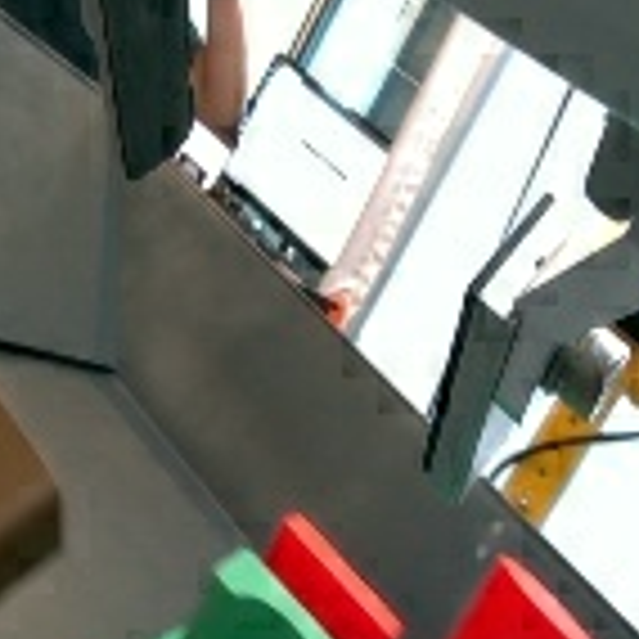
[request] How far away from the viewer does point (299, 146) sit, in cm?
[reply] 245.0 cm.
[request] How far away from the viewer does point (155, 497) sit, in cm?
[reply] 50.6 cm.
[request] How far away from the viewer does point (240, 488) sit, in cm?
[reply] 57.8 cm.
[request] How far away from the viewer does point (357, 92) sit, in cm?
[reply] 359.7 cm.
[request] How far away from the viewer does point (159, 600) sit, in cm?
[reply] 40.7 cm.
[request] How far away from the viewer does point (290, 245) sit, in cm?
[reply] 242.5 cm.
